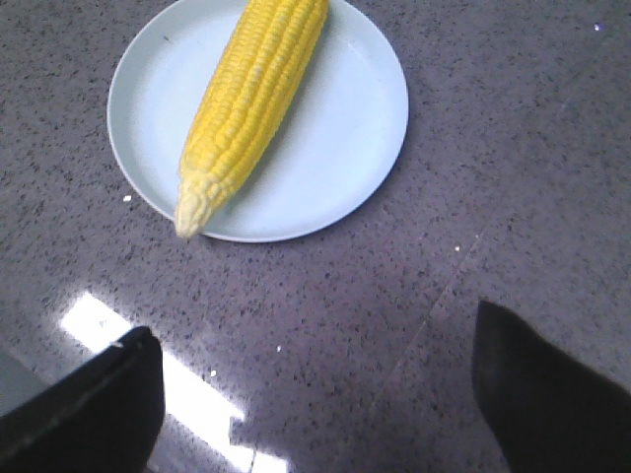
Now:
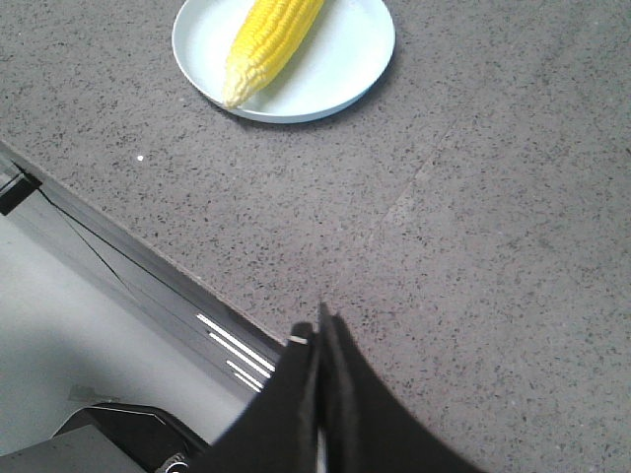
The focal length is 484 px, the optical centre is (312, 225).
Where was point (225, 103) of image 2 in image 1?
[180, 233]
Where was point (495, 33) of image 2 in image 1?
[542, 84]
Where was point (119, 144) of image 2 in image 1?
[49, 270]
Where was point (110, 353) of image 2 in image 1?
hidden
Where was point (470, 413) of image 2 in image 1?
out of view
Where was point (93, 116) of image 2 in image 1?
[13, 227]
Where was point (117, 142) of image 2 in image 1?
[46, 267]
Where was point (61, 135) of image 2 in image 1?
out of view
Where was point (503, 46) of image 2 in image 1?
[551, 106]
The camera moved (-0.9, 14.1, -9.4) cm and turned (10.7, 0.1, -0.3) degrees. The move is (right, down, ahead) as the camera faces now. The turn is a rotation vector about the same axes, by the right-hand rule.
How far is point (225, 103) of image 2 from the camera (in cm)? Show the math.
Match in image 1: (180, 233)
Lens distortion: small
Without the rotation = (180, 233) rotated by (-10.7, -0.1, 0.3) degrees = (176, 324)
Disparity in y = 324 - 103 = 221 px
Pixels from centre = 324 - 225 = 99 px
Depth = (focal length × move down - pixels from centre × move ahead) / disparity = (484 × 14.1 - 99 × (-9.4)) / 221 = (6824.4 - (-930.6)) / 221 = 7755 / 221 = 35.1 cm
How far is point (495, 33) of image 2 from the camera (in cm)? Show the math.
Match in image 1: (542, 84)
Lens distortion: small
Without the rotation = (542, 84) rotated by (-10.7, -0.1, 0.3) degrees = (533, 179)
Disparity in y = 179 - 33 = 146 px
Pixels from centre = 179 - 225 = -46 px
Depth = (focal length × move down - pixels from centre × move ahead) / disparity = (484 × 14.1 - (-46) × (-9.4)) / 146 = (6824.4 - 432.4) / 146 = 6392 / 146 = 43.8 cm
